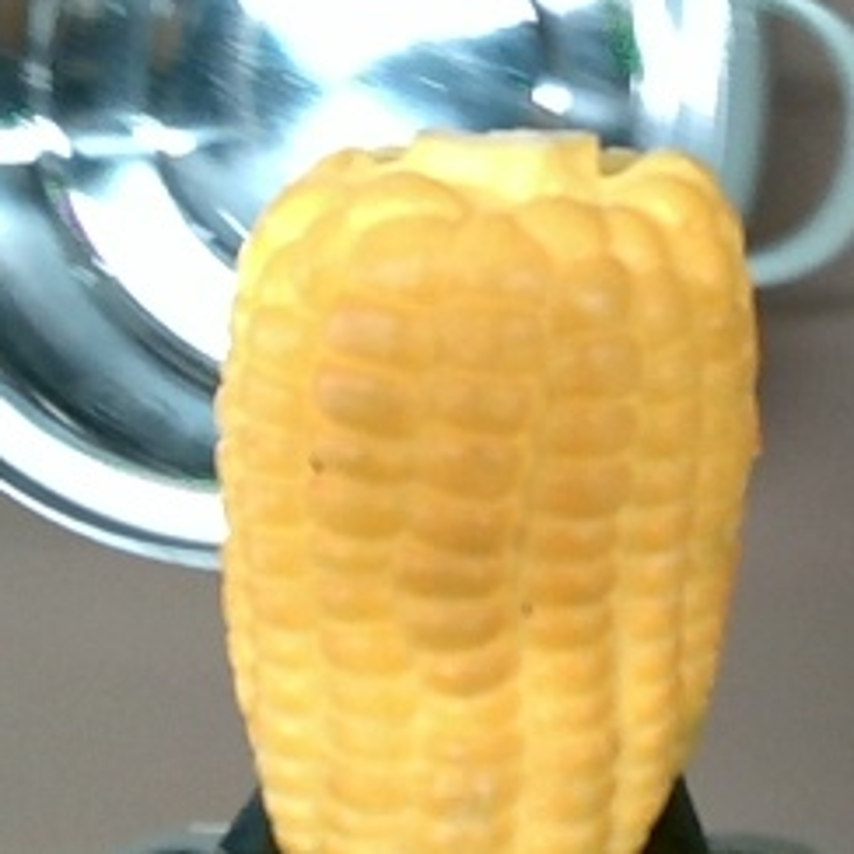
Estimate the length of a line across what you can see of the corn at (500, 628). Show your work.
Actual span ≈ 4.1 cm
Edge pixels: (229, 628), (722, 628)
Span in pixels = 722 − 229 = 493 px
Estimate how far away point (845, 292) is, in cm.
43.7
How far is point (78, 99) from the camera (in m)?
0.410
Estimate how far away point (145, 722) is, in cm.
49.6
